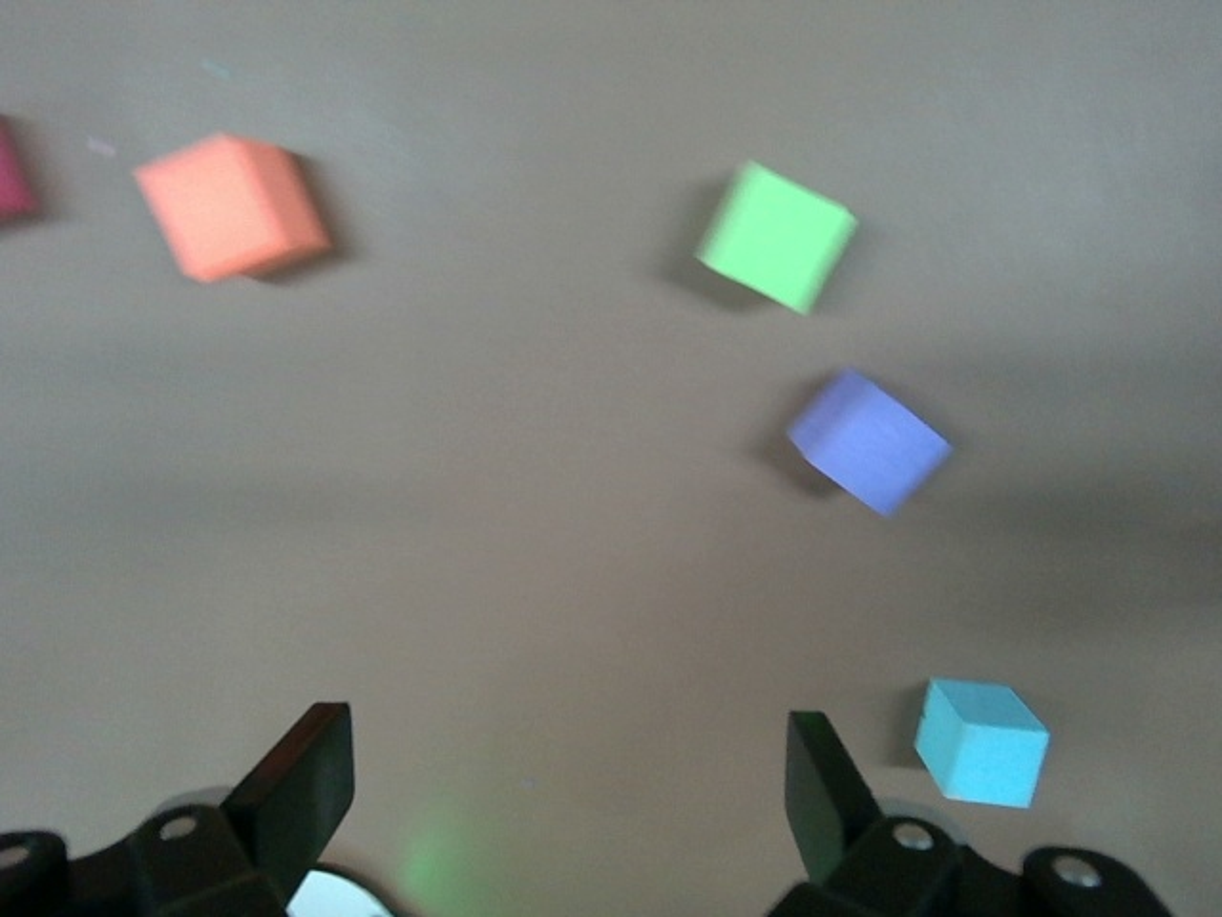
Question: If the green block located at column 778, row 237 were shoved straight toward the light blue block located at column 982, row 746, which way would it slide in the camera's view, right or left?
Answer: right

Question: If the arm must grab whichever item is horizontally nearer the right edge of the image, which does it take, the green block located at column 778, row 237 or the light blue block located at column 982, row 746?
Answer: the light blue block

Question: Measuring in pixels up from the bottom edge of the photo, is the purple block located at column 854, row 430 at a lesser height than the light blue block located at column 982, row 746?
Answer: no

